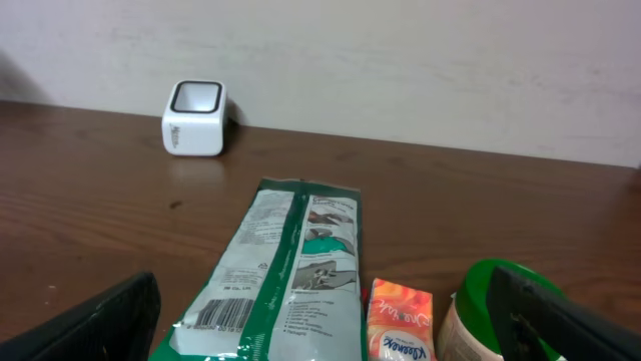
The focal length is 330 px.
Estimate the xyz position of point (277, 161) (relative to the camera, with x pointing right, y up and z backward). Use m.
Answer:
(-0.062, 0.027, -0.513)

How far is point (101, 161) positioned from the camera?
47.0 centimetres

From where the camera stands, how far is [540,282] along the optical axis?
219mm

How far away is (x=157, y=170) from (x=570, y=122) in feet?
2.269

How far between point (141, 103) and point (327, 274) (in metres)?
0.548

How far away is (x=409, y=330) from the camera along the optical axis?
24.4 centimetres

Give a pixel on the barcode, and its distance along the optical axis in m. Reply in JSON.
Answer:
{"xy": [222, 313], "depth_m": 0.235}

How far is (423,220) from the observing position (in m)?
0.413

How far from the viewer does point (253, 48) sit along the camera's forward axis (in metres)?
0.559

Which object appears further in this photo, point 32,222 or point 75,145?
point 75,145

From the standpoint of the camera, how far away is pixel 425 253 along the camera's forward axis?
362 millimetres

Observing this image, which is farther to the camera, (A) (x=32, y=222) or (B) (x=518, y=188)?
(B) (x=518, y=188)

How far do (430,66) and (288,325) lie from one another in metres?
0.484

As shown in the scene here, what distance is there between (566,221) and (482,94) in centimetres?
24.4

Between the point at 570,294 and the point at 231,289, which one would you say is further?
the point at 570,294

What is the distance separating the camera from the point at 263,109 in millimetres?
612

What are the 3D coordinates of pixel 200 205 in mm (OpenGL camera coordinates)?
(-145, -32, -403)

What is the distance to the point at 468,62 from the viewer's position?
1.766 ft
